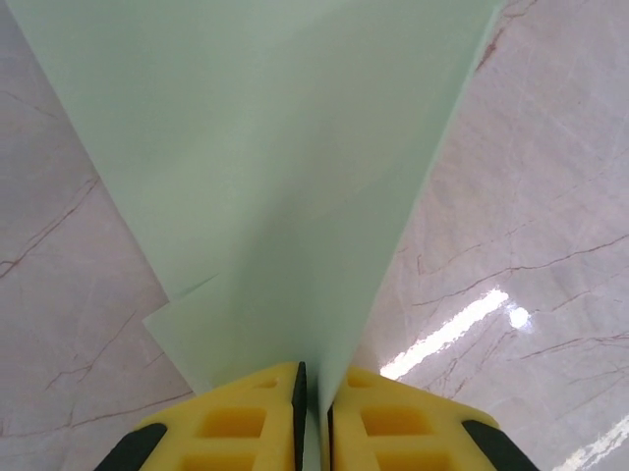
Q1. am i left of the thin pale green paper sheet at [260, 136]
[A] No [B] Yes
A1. A

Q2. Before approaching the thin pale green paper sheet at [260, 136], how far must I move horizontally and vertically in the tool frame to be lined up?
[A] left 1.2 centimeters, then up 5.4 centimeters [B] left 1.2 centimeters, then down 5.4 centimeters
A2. A

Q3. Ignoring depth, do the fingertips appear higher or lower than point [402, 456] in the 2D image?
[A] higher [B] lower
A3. A

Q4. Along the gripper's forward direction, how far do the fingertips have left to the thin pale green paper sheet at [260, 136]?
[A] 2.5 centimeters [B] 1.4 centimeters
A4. A

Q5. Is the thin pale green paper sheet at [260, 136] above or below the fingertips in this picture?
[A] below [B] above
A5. B

